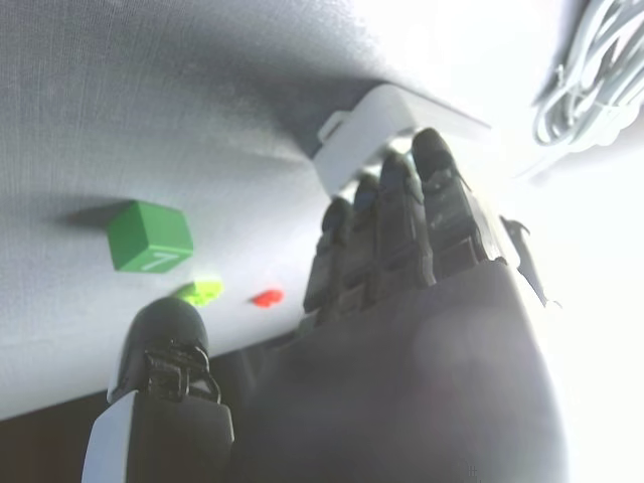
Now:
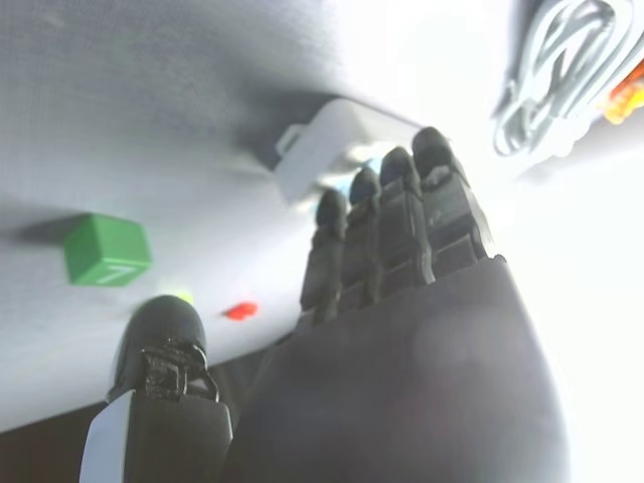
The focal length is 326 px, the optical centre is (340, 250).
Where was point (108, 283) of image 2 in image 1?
[150, 269]
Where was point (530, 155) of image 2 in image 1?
[572, 144]
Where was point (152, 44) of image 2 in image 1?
[208, 28]
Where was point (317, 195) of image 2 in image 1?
[355, 184]
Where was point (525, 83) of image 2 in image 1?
[576, 67]
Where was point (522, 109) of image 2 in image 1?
[567, 95]
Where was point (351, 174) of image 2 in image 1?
hidden
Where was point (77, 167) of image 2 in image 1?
[127, 154]
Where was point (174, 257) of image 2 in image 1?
[210, 244]
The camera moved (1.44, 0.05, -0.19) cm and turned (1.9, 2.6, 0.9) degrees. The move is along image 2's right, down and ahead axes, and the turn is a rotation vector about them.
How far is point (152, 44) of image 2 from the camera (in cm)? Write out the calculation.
Match in image 1: (208, 28)
Lens distortion: small
Corrected for the turn = (208, 28) rotated by (-1.9, -2.6, -0.9) degrees = (190, 42)
Shift in x = 190 - 152 = 38 px
Pixels from centre = 190 - 340 = -150 px
Depth = (focal length * move right - pixels from centre * move ahead) / shift = (326 * 1.44 - (-150) * (-0.19)) / 38 = (469.44 - 28.5) / 38 = 440.94 / 38 = 11.6 cm
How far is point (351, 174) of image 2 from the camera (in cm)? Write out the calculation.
Match in image 1: hidden, so can't triangulate
Estimated depth ≈ 18.9 cm
